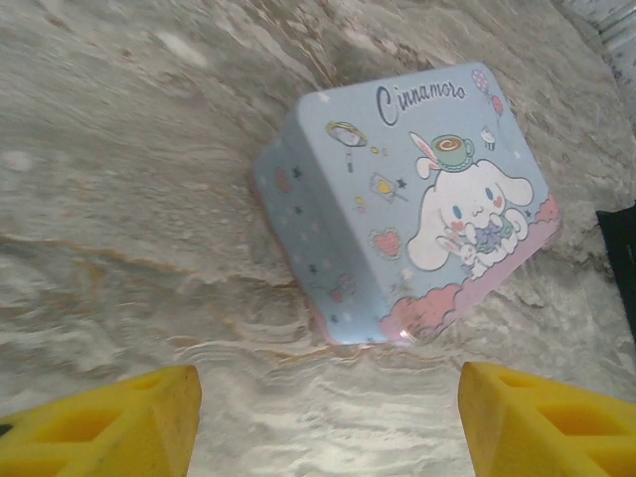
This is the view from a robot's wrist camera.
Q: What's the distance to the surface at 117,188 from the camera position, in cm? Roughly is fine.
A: 20 centimetres
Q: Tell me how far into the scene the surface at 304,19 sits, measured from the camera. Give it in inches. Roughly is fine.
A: 12 inches
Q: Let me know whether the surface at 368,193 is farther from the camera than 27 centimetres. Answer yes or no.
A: no
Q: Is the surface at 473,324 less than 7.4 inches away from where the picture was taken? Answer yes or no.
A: no
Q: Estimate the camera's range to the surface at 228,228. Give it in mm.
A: 223 millimetres
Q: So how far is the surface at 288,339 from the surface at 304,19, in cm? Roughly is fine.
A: 24 centimetres
